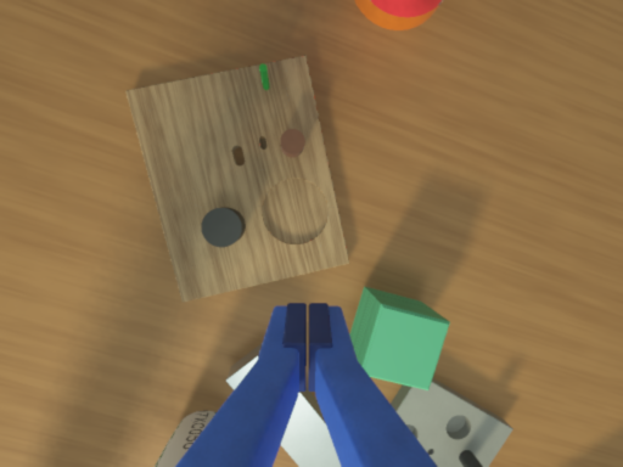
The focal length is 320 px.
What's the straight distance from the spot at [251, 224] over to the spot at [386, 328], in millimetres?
106 mm.
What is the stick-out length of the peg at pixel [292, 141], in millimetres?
14 mm.
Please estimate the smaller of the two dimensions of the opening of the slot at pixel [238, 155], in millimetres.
7 mm.
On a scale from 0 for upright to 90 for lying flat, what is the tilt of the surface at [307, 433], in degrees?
90°.
